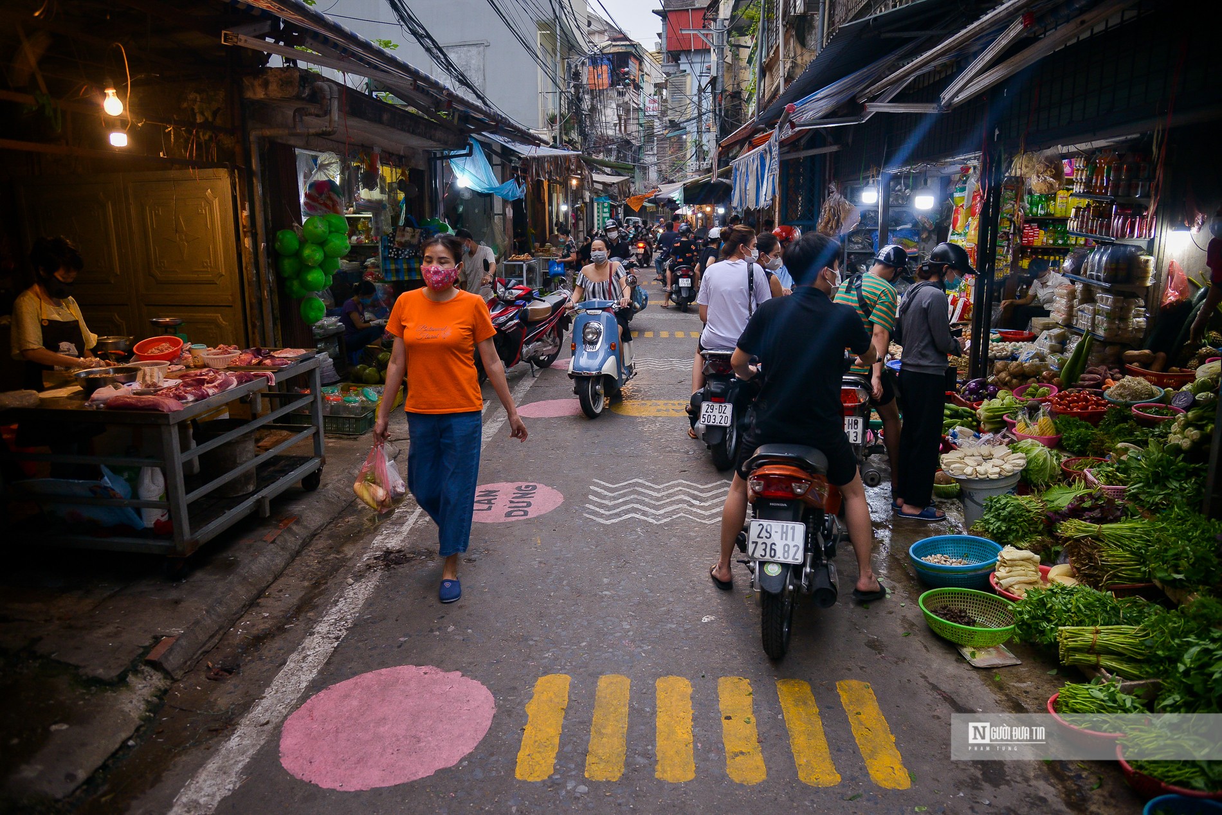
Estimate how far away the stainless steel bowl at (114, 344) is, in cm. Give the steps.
Edges: (96, 343), (132, 344)
Real size ~ 28.0 cm
Size in pixels = sqrt((132 - 96)**2 + (344 - 343)**2) = 36 px
Focal length ~ 760 px
Depth = focal length * real size / size in pixels = 760 * 28.0 / 36 = 591.1 cm
